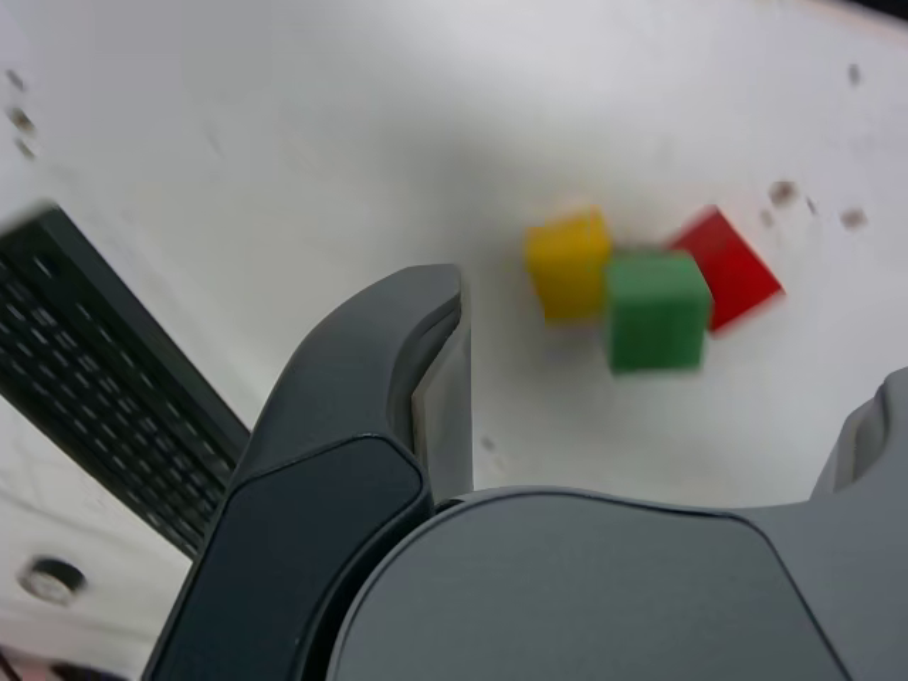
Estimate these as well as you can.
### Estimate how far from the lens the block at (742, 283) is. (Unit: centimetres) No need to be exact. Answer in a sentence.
The block at (742, 283) is at a depth of 27 cm.

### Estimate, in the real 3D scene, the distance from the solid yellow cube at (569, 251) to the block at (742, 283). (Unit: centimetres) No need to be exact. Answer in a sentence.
The distance from the solid yellow cube at (569, 251) to the block at (742, 283) is 9 cm.

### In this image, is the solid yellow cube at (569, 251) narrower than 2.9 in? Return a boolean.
True

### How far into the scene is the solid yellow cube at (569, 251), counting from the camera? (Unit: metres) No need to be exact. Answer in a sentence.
The estimated depth of the solid yellow cube at (569, 251) from the camera is 0.27 m.

